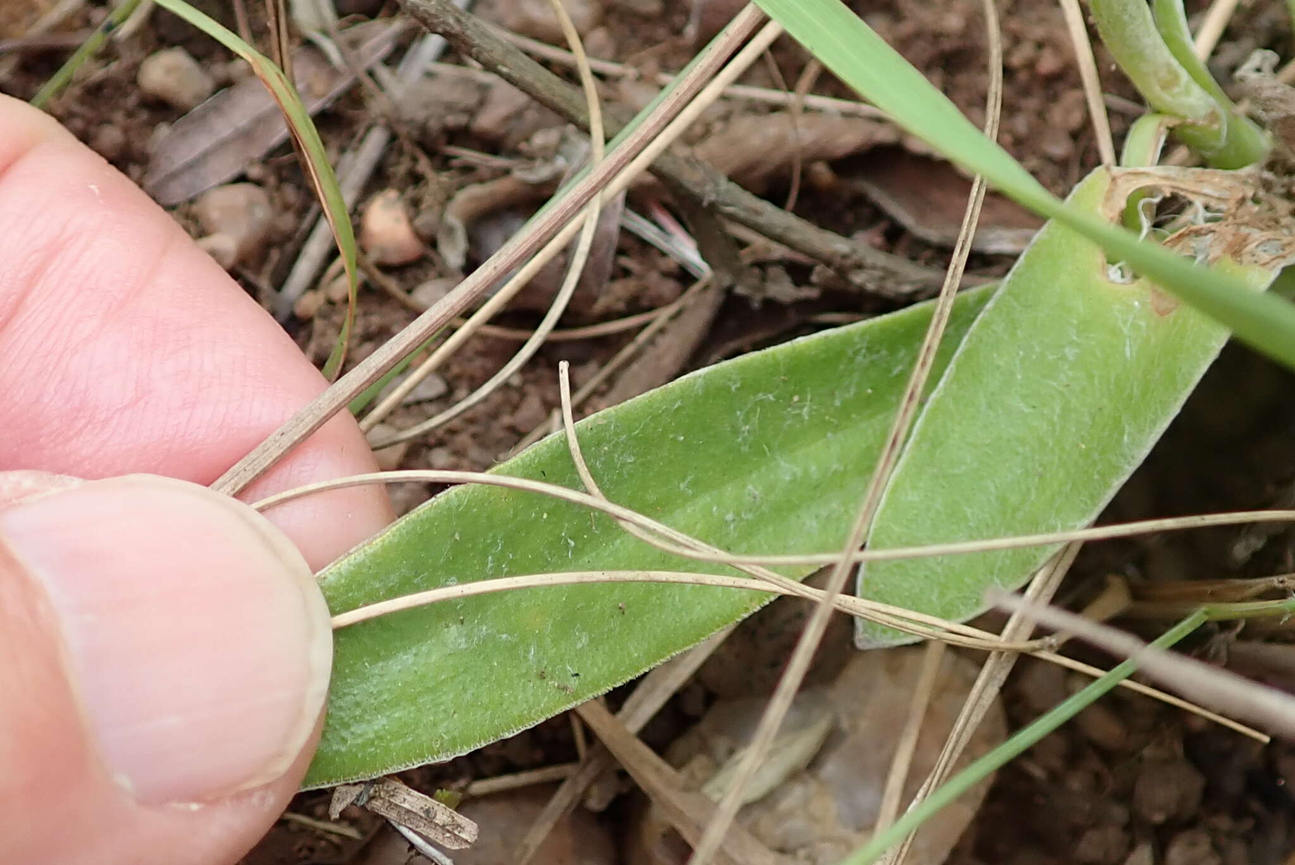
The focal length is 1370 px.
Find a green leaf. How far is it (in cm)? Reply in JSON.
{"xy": [601, 637], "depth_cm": 6.8}
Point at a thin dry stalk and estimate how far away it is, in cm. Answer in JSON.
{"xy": [791, 587], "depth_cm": 6.8}
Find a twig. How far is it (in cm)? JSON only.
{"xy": [606, 193], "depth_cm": 7.5}
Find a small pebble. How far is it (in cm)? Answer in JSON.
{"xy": [236, 219], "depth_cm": 9.4}
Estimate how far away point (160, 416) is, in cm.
7.7
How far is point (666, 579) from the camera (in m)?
0.07
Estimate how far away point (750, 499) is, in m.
0.07
